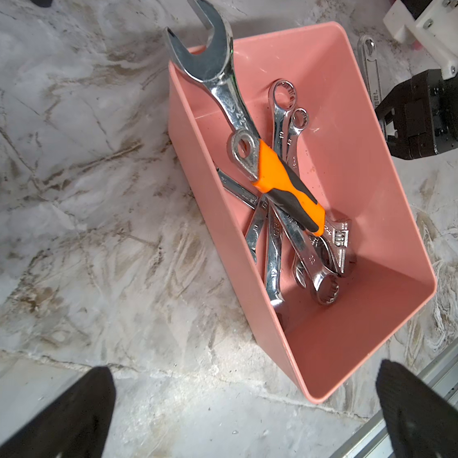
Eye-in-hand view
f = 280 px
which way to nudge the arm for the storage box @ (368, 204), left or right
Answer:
Right
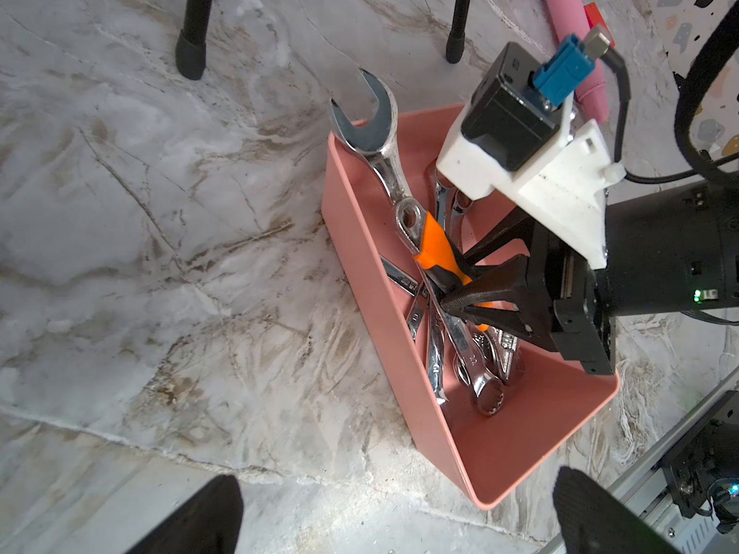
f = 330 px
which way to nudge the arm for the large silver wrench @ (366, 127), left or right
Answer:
Left
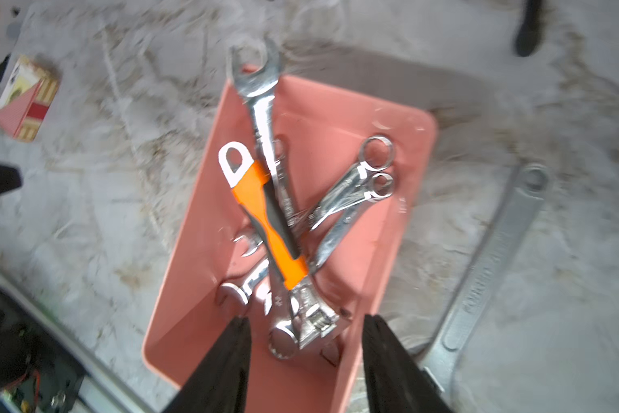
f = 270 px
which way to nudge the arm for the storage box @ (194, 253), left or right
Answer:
Left
